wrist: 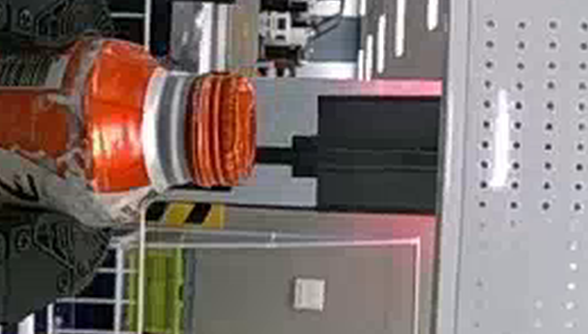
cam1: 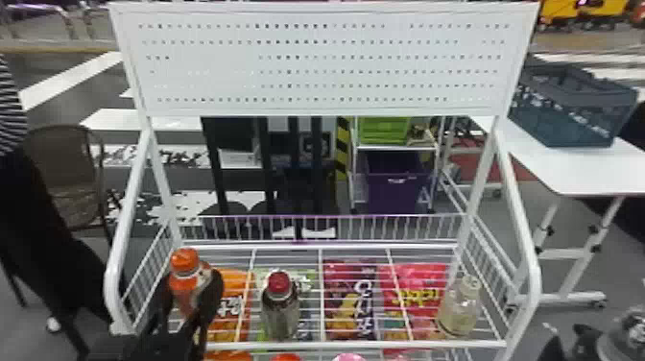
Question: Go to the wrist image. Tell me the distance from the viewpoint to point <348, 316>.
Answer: Point <348, 316> sits about 209 centimeters away.

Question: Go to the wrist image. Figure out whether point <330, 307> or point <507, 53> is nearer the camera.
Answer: Point <507, 53> is closer.

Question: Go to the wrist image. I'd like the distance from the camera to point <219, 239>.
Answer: I'd estimate 215 centimeters.

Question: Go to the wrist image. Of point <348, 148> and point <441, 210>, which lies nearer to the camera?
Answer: Point <441, 210> is closer to the camera.

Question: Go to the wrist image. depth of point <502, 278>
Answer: Approximately 41 centimeters.

